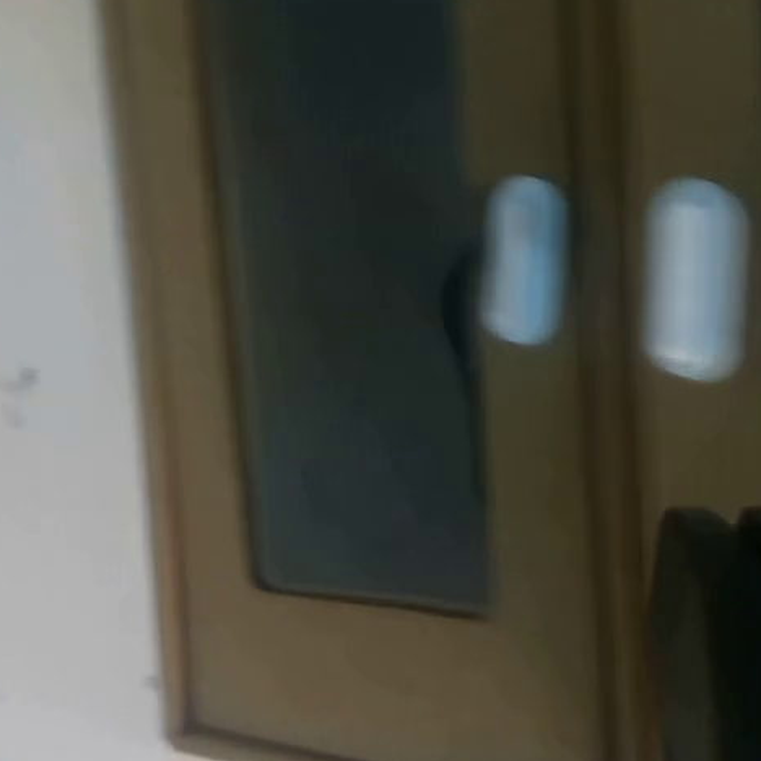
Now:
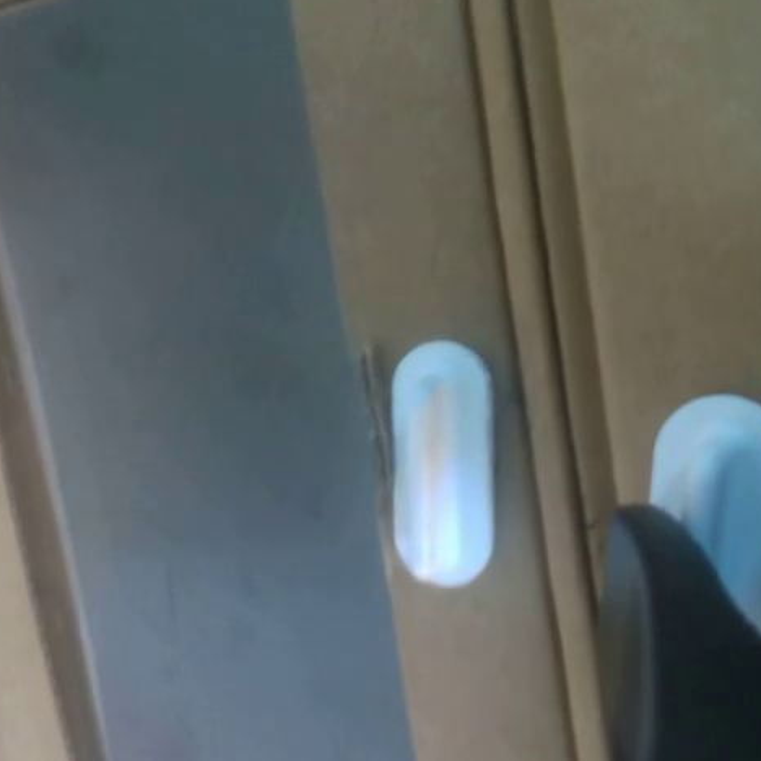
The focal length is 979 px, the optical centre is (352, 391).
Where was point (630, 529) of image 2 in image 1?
on the gripper
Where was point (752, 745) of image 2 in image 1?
on the gripper
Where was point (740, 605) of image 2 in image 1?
on the gripper
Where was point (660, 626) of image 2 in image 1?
on the gripper
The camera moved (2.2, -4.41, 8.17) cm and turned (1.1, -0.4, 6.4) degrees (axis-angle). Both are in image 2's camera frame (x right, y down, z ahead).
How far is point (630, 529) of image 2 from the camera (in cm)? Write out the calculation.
Match in image 1: it moves with the camera, so can't triangulate
Estimated depth ~ 11.2 cm
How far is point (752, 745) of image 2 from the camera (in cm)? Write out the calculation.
Match in image 1: it moves with the camera, so can't triangulate
Estimated depth ~ 6.6 cm
